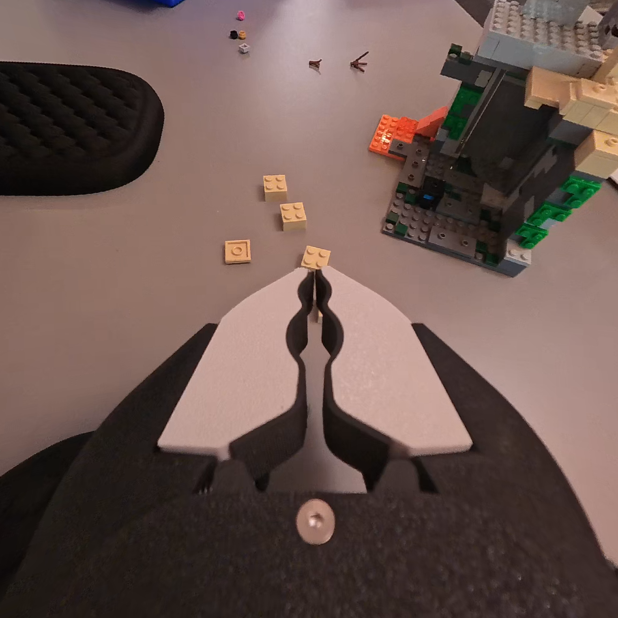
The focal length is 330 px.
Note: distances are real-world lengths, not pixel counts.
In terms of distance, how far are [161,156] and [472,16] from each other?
0.428 metres

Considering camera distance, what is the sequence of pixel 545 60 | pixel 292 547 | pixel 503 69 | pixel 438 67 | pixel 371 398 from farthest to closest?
pixel 438 67, pixel 503 69, pixel 545 60, pixel 371 398, pixel 292 547

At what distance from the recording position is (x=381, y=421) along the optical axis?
2.74 inches

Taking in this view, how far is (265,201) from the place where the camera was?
0.774 ft

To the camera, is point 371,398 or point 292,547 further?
point 371,398

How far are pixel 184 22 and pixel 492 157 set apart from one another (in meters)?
0.341

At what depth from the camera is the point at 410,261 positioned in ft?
0.729

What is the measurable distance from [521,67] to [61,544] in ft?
0.941

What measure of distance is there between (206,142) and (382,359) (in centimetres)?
25.0

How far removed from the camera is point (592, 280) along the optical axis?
0.740ft

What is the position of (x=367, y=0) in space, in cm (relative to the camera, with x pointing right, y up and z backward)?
(7.3, 38.4, -38.3)

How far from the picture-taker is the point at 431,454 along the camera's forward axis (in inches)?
2.52

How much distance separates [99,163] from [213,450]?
9.18 inches

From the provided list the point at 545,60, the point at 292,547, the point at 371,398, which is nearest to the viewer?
the point at 292,547

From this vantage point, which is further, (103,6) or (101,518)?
(103,6)

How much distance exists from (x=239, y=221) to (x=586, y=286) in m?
0.246

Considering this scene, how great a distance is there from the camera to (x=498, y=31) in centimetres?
17.4

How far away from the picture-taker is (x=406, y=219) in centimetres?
23.4

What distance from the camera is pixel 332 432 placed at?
75mm

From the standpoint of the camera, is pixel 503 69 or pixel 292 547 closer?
pixel 292 547

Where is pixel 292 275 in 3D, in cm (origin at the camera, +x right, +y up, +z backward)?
(-0.6, 1.3, -11.9)

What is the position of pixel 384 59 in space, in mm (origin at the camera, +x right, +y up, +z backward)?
(80, 265, -329)

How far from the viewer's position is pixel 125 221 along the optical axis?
0.719 feet
